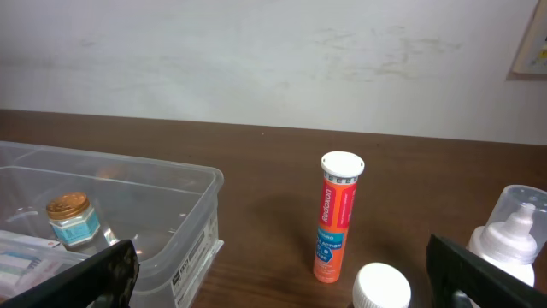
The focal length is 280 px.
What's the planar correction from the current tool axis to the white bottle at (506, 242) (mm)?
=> 155 millimeters to the right, 58 millimeters down
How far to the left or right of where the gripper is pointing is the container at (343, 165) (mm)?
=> 56 millimeters to the right
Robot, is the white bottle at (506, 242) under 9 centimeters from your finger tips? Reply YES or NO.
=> NO
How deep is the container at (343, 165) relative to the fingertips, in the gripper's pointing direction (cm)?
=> ~12.4 centimeters
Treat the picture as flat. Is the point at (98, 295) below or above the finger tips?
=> below
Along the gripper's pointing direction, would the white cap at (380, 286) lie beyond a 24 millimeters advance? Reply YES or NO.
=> YES
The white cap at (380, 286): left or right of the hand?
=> right
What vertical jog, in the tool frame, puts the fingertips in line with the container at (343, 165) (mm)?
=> 29 millimeters down
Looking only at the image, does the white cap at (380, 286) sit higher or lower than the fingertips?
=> lower
